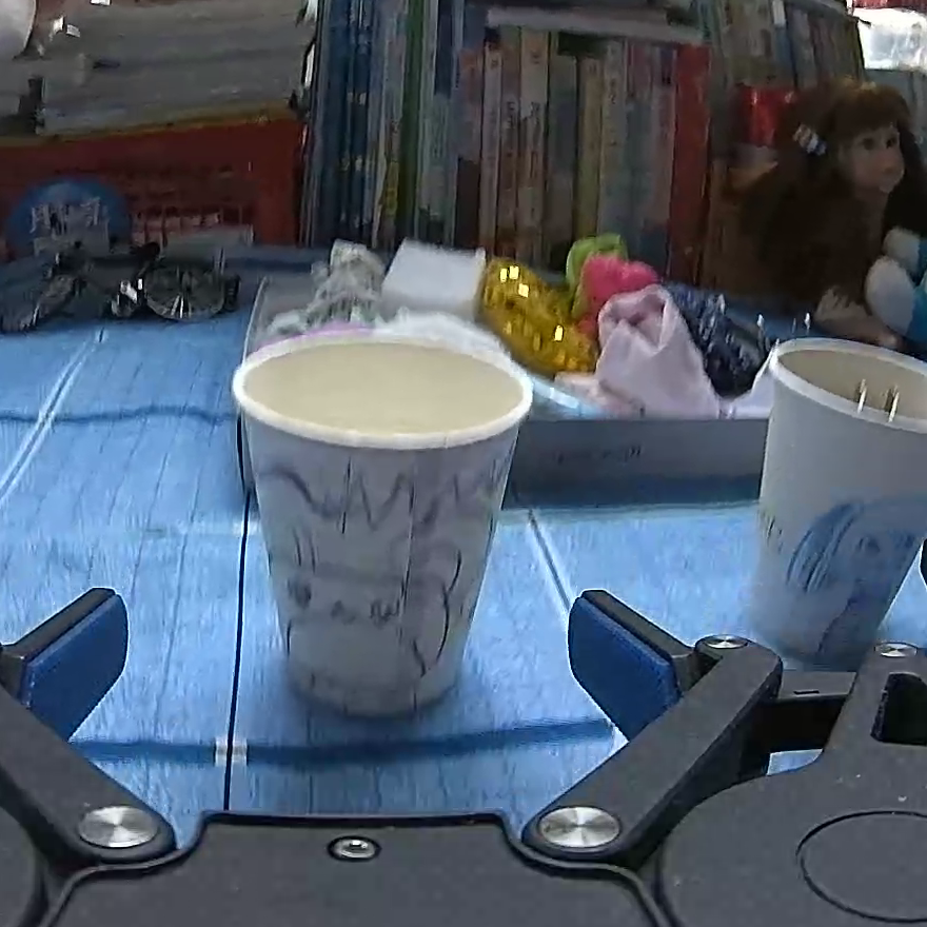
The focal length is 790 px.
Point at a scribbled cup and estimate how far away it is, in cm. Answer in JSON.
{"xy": [380, 519], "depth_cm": 18.0}
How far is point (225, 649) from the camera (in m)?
0.234
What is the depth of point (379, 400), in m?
0.233
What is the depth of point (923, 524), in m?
0.198
